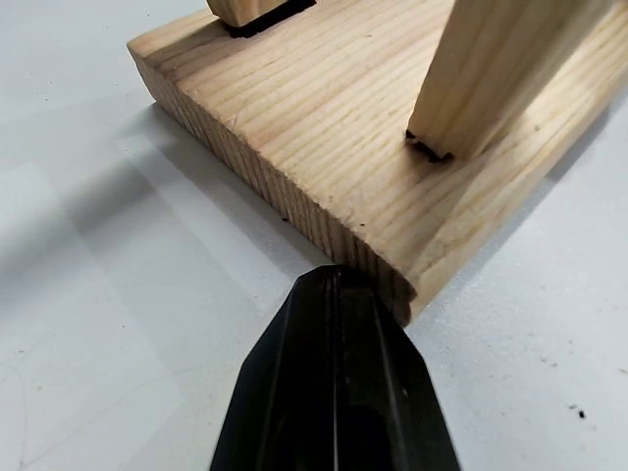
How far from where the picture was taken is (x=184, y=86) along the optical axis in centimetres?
10.7

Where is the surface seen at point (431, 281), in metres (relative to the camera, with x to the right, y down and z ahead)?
(0.027, 0.007, 0.076)

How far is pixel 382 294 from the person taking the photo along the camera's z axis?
8.5 cm

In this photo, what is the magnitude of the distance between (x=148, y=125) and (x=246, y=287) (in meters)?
0.09

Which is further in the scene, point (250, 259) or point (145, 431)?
point (250, 259)

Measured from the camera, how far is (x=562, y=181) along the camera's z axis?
11.6cm

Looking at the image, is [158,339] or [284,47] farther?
[284,47]

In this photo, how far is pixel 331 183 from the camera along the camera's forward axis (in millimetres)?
84

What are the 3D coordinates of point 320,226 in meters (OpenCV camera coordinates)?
(-0.001, -0.009, 0.090)

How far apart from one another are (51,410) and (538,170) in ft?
0.51

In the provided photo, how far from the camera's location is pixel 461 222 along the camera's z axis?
3.09 inches

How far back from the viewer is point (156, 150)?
126mm

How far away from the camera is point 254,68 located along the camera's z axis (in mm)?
108

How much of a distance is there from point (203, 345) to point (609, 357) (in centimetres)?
11.9

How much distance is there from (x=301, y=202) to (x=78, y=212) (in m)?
0.09

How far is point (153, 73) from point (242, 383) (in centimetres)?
11.4

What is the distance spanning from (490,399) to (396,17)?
5.63 inches

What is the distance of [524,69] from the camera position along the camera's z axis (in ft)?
0.21

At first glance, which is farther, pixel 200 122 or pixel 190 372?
pixel 200 122

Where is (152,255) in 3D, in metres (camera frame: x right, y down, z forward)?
(-0.060, 0.000, 0.103)

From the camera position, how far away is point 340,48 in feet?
0.36
